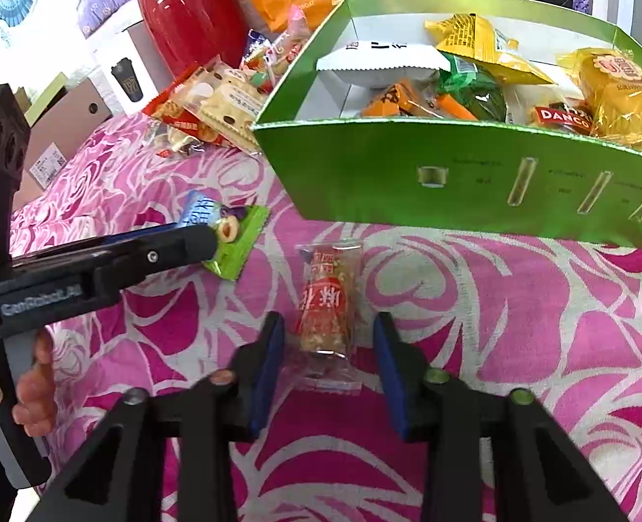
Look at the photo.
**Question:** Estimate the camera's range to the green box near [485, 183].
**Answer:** 102 millimeters.

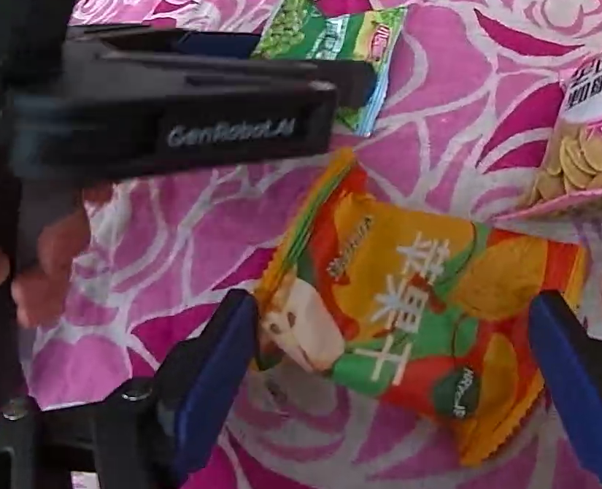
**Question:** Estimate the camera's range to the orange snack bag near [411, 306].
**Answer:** 126 millimeters.

